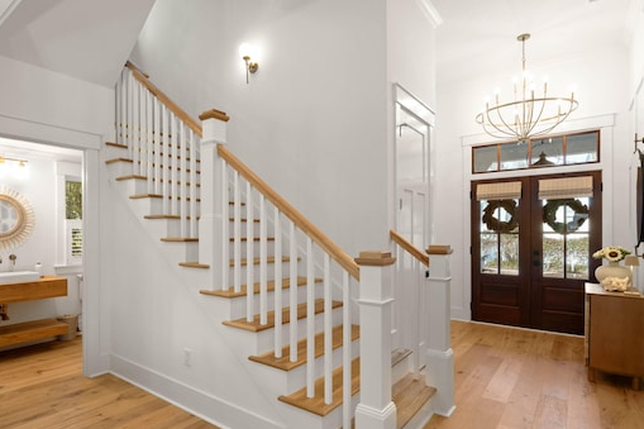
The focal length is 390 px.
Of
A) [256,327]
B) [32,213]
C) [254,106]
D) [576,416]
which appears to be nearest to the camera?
[256,327]

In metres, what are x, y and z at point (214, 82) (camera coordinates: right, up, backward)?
(-1.17, 1.41, -4.17)

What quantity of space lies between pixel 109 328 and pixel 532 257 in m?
5.22

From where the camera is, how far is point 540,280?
534 cm

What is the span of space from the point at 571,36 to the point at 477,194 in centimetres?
214

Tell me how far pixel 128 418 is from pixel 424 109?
143 inches

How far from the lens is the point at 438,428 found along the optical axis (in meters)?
2.65

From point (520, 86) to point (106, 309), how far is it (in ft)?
18.9

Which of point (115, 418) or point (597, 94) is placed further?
point (597, 94)

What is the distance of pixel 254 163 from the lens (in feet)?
12.5

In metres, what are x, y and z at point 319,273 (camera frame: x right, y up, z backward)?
(-0.03, -0.53, -3.44)

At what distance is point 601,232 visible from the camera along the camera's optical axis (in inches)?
197

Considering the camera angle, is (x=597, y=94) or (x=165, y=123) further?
(x=597, y=94)

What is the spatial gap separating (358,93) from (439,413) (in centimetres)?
253

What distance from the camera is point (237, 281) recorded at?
2.54m

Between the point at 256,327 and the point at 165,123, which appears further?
the point at 165,123

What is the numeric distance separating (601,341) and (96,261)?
4.59m

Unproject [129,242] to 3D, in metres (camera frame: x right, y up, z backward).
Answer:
(-1.70, -0.25, -3.32)

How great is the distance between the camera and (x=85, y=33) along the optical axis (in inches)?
123

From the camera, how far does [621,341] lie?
3.43 m

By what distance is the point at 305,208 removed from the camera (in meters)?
3.48

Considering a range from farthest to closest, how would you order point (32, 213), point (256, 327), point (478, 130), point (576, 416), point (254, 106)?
point (478, 130), point (32, 213), point (254, 106), point (576, 416), point (256, 327)

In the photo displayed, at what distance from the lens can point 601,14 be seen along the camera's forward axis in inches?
165
